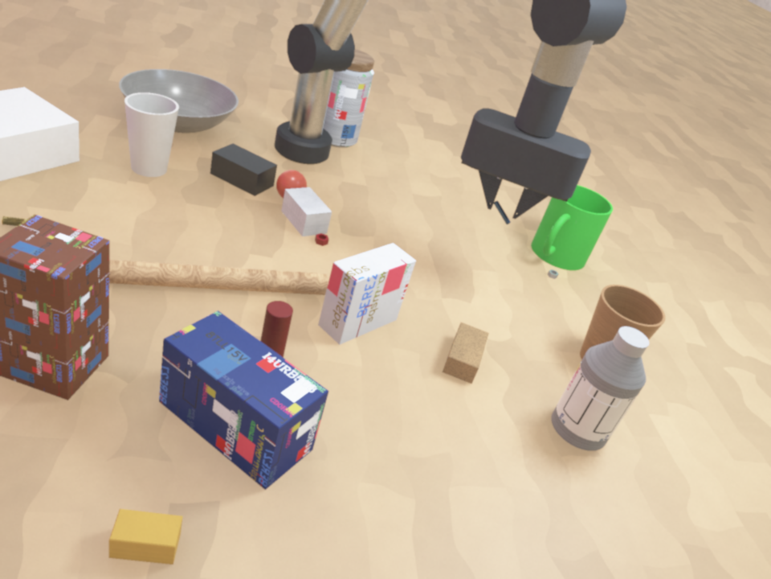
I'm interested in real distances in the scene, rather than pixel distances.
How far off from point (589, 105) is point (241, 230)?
1.150 meters

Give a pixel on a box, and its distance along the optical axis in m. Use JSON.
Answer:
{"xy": [241, 396], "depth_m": 0.527}

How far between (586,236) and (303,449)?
554 millimetres

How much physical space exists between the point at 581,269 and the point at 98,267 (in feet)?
2.254

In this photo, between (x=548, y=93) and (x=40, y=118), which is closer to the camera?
(x=548, y=93)

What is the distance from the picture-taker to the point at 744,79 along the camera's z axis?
2.449 metres

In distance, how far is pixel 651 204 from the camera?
126.2 centimetres

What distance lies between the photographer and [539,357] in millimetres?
794

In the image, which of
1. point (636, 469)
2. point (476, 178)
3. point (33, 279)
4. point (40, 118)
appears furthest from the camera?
point (476, 178)

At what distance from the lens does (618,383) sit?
636mm

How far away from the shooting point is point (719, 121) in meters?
1.872

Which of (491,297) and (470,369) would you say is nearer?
(470,369)

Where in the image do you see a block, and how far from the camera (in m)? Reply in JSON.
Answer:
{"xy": [243, 169], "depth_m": 0.917}

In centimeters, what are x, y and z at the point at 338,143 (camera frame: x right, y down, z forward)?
(-7.8, -24.2, 111.3)

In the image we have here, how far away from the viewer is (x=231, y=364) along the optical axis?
552 mm

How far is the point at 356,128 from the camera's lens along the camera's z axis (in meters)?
1.114

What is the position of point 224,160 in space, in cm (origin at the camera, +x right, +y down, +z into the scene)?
(-22.3, -17.8, 92.6)

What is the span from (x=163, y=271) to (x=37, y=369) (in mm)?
181

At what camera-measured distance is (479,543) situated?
56.6cm
